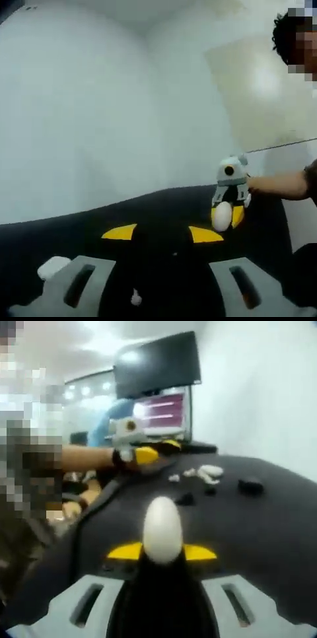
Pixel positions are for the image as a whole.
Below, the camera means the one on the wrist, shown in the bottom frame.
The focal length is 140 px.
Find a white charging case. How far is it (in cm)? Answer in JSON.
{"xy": [163, 529], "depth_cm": 8.8}
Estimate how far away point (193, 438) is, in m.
2.344
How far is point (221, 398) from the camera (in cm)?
108.6
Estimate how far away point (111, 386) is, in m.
2.377
